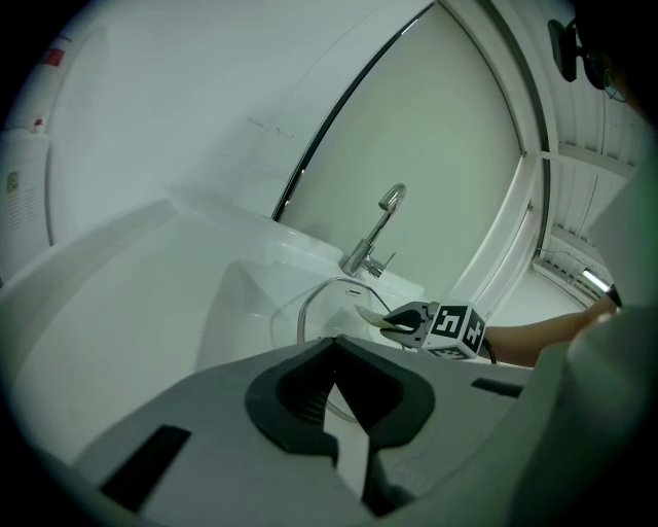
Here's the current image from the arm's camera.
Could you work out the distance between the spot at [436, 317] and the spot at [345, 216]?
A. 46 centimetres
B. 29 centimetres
A
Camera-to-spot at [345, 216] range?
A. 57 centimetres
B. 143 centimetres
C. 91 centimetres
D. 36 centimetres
A
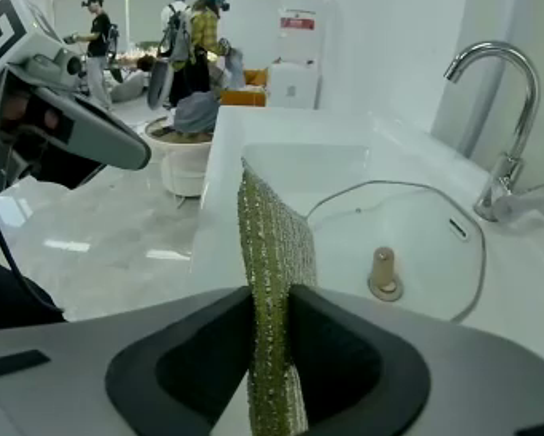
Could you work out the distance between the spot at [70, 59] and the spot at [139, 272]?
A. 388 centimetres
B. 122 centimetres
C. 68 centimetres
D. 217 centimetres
B
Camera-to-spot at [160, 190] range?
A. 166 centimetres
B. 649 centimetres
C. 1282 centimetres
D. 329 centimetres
A
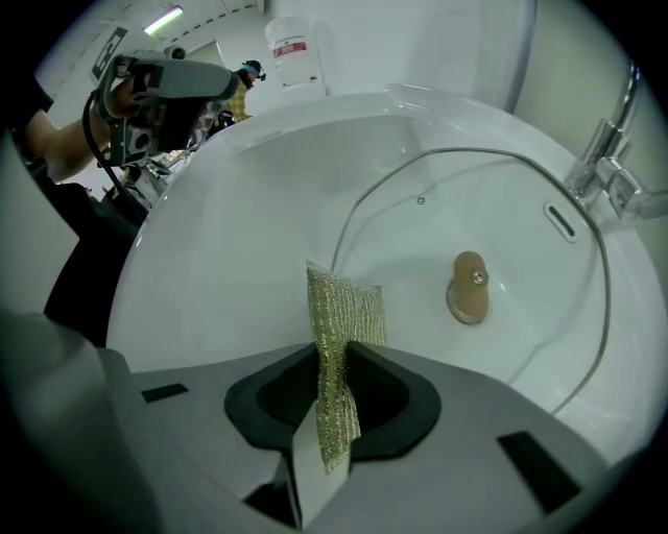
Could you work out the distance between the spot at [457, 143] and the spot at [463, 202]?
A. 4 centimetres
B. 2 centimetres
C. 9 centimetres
C
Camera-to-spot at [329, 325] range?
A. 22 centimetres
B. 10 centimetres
B
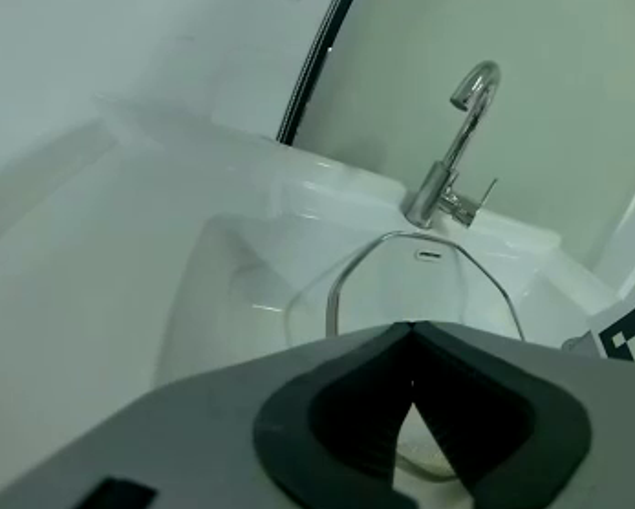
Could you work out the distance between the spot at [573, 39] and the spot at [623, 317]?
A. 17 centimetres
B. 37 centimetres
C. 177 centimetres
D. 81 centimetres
D
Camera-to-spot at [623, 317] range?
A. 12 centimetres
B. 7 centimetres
A
